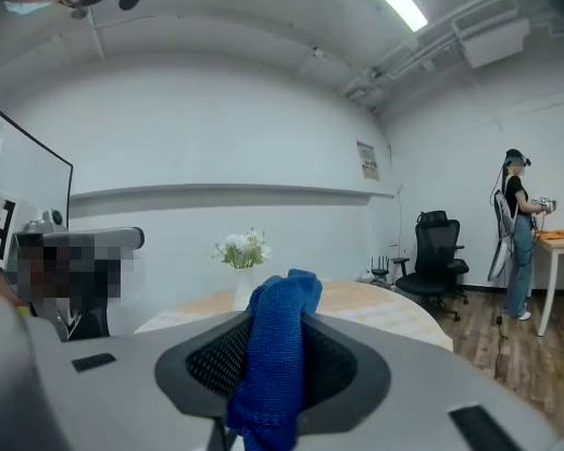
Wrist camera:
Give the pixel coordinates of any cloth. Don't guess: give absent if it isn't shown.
(277, 362)

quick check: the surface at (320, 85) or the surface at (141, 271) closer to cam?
the surface at (141, 271)

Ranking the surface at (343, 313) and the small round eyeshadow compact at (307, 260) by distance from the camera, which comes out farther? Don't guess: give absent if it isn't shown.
absent

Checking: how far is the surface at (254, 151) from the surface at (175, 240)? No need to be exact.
1.0 meters

